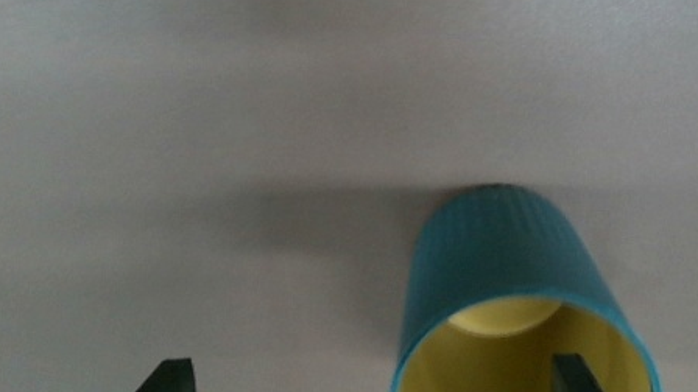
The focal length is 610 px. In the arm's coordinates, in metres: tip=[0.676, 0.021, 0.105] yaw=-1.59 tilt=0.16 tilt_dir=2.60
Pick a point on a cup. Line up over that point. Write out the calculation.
Cup: at (496, 279)
Spot straight below the gripper: (406, 218)
Offset right in the image ≈ 0.035 m
Offset up in the image ≈ 0.012 m (as if seen from straight overhead; perspective puts the point's pixel below the landing spot)
Image right, in the arm's axes = (cos(yaw), sin(yaw)) = (cos(-1.59), sin(-1.59)) = (-0.019, -1.000)
Image up, in the arm's axes = (-sin(yaw), cos(yaw)) = (1.000, -0.019)
Move = offset right · image right + offset up · image up = 0.035 · (-0.019, -1.000) + 0.012 · (1.000, -0.019) = (0.011, -0.035) m
Goal = tip + move = (0.676, 0.021) + (0.011, -0.035) = (0.687, -0.014) m
Distance to move = √(0.011² + (-0.035)²) = 0.037 m
Lined up before the move (within 0.02 m)? 0.037 ≥ 0.02, so no
